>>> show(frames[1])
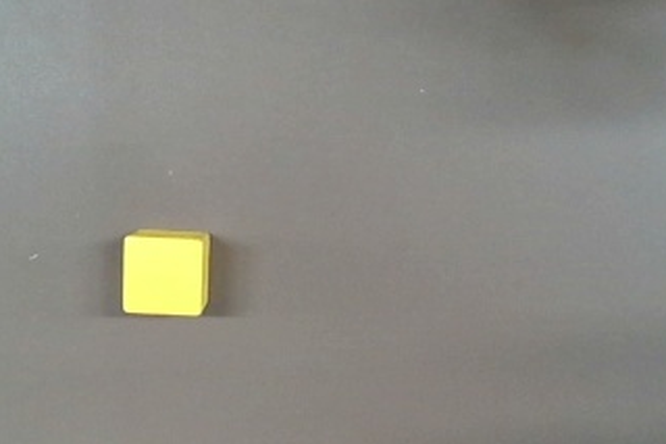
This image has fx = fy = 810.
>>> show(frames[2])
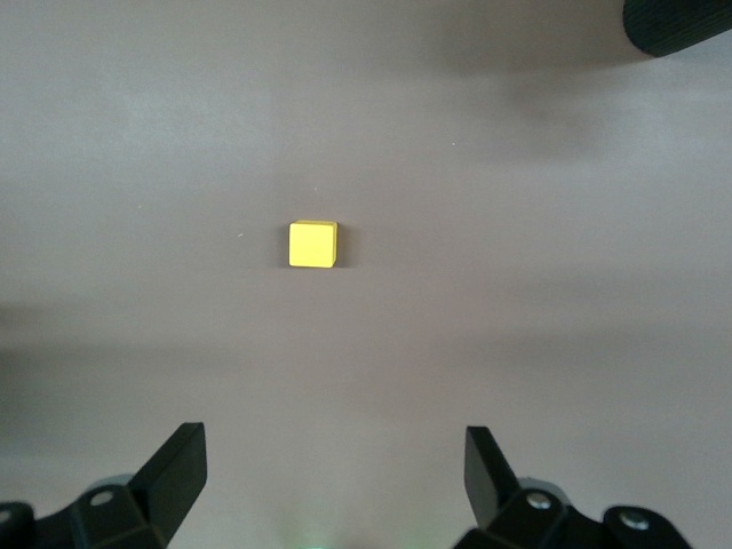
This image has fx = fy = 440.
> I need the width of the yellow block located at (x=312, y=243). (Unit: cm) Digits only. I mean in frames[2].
5.7
